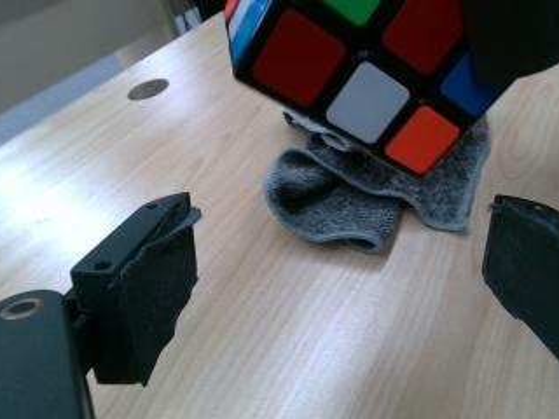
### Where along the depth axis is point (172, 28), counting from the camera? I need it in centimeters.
177.3 centimeters

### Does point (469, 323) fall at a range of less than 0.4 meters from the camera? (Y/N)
Y

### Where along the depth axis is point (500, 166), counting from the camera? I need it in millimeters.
241 millimeters

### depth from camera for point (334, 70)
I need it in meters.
0.077 meters

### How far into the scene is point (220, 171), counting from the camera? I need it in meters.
0.303 meters

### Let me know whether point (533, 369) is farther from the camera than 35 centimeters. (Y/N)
N

